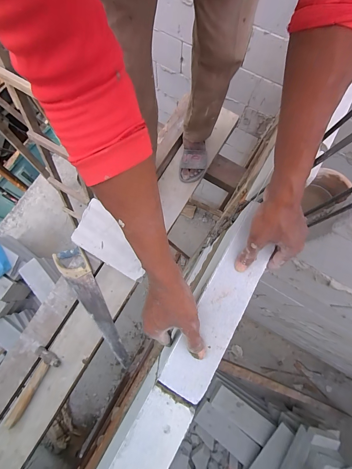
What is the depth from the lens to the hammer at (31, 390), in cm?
95.1
